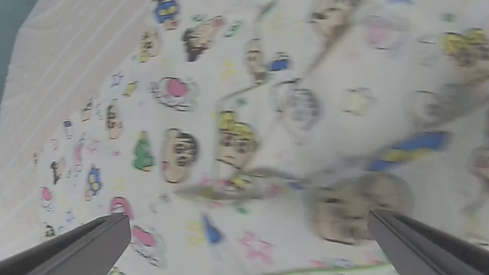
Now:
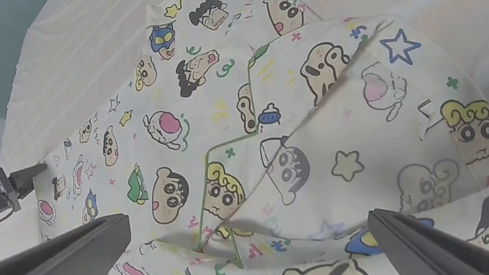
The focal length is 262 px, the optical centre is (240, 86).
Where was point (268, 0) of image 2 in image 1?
out of view
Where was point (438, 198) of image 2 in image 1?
[444, 118]
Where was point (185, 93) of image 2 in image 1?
[192, 58]
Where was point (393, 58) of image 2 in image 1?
[394, 0]
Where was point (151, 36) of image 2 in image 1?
[156, 9]
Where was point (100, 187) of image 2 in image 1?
[103, 160]
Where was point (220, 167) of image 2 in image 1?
[232, 116]
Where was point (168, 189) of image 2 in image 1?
[177, 149]
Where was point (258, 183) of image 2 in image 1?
[271, 128]
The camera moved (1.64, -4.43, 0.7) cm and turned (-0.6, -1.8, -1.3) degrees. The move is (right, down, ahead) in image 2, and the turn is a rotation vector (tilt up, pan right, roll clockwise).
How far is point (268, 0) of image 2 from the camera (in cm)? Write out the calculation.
In image 1: out of view, so can't triangulate
Depth by eye: about 24.0 cm
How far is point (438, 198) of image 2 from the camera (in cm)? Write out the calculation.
In image 1: (444, 118)
Lens distortion: too large to triangulate
Depth by eye: about 12.7 cm
